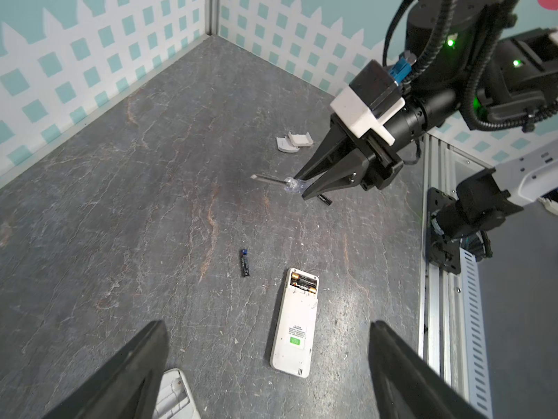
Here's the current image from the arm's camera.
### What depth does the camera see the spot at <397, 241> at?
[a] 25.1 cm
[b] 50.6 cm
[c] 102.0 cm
[b] 50.6 cm

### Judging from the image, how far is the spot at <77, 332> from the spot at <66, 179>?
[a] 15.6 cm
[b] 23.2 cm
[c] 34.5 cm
[b] 23.2 cm

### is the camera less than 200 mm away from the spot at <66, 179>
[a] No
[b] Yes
[a] No

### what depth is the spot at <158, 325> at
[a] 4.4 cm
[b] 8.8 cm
[b] 8.8 cm

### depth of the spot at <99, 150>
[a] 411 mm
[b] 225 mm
[a] 411 mm

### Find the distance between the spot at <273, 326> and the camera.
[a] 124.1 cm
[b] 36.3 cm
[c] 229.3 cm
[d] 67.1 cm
[b] 36.3 cm

